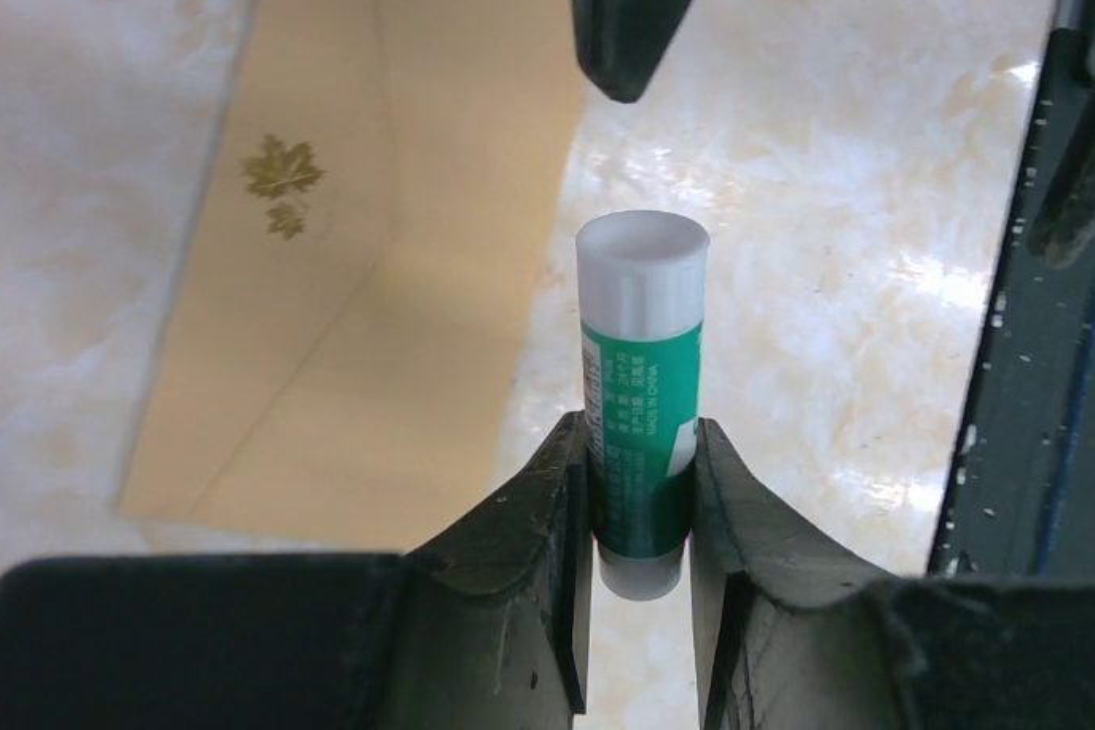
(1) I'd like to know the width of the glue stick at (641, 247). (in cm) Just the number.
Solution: 2
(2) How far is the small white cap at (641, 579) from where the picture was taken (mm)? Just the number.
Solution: 128
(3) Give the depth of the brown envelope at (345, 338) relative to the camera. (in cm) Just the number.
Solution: 23
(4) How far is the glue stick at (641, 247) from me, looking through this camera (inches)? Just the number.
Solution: 4
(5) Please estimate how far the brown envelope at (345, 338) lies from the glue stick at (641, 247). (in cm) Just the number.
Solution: 17
